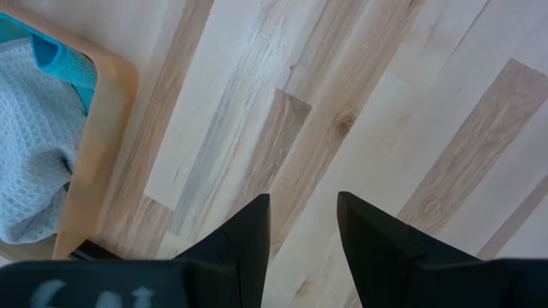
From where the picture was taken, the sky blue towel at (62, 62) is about 232 millimetres away.
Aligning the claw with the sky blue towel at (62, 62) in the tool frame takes 192 millimetres left and 51 millimetres up.
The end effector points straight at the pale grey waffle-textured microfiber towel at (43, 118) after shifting 225 millimetres left and 3 millimetres up.
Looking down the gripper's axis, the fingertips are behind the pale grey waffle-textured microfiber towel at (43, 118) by 151 millimetres.
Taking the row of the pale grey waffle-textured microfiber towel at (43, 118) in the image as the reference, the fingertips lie below it.
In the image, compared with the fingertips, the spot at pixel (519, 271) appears lower.
